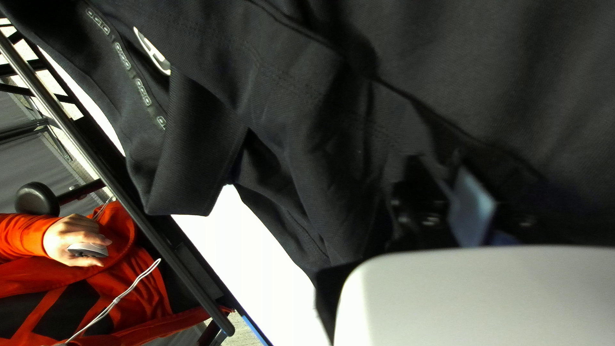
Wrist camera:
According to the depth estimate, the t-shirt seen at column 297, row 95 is 16cm from the camera.
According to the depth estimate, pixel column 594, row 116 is 13cm from the camera.
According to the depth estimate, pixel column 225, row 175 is 21cm from the camera.
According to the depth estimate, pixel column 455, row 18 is 14cm from the camera.
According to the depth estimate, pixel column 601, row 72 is 12cm from the camera.
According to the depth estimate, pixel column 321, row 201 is 18cm from the camera.
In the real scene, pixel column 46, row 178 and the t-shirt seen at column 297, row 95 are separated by 215cm, point to point.
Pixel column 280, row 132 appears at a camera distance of 18cm.
